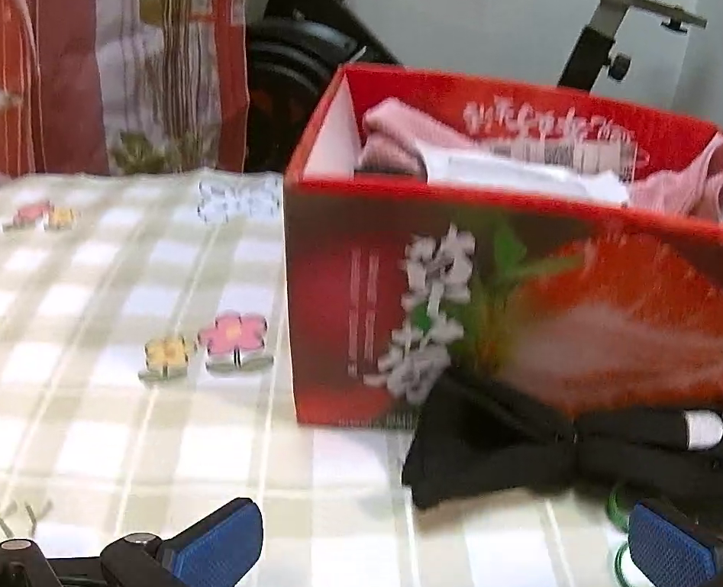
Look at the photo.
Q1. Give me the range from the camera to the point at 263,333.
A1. 338 mm.

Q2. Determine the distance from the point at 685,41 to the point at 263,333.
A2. 1266 mm.

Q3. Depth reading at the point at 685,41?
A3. 1092 mm.

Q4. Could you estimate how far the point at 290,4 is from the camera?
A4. 1029 mm.

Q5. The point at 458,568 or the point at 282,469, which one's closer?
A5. The point at 458,568.

